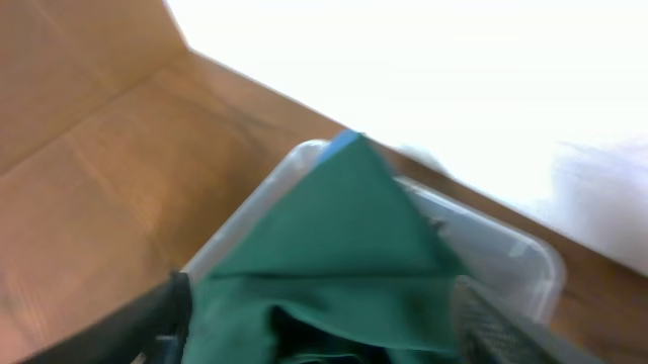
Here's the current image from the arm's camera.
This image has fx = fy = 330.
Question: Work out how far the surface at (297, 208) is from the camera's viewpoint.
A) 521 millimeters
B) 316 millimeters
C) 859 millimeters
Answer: B

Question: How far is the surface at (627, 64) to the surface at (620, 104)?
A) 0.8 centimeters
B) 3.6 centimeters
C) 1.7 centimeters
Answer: B

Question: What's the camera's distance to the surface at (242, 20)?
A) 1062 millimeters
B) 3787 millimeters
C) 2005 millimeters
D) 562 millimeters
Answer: D

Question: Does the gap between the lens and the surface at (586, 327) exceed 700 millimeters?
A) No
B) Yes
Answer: A

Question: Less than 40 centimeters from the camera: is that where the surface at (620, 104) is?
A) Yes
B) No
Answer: A

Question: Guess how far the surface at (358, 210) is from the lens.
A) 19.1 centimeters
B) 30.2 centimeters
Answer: B

